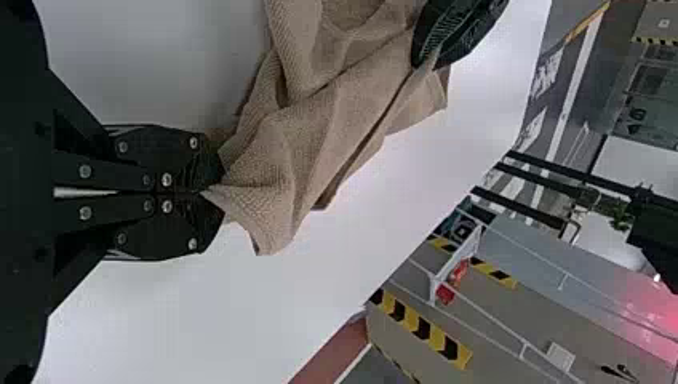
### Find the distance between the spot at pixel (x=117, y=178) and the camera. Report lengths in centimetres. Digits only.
15

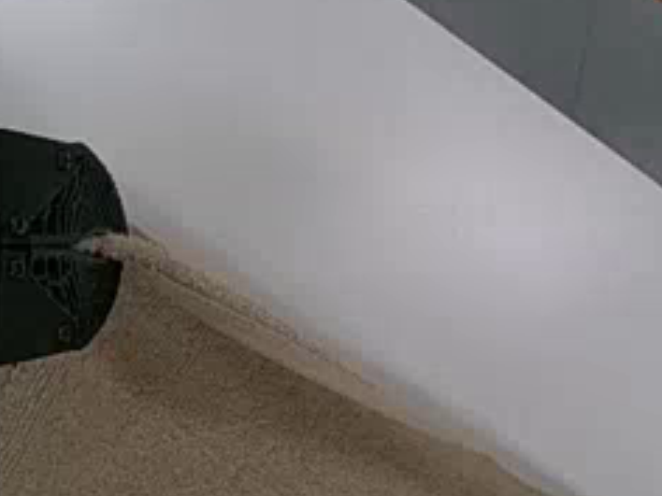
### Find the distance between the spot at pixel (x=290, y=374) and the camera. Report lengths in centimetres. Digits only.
27

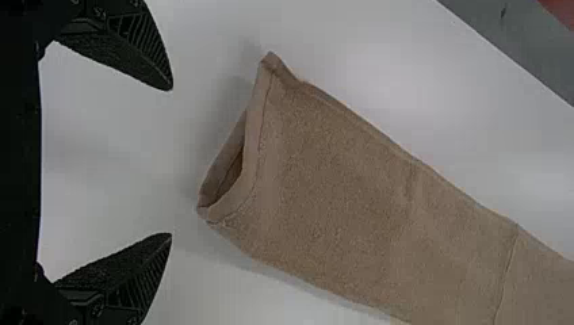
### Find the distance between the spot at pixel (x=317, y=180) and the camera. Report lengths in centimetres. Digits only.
28

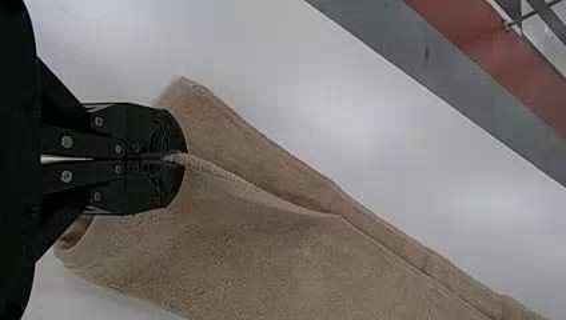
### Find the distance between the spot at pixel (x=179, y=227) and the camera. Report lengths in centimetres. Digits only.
23

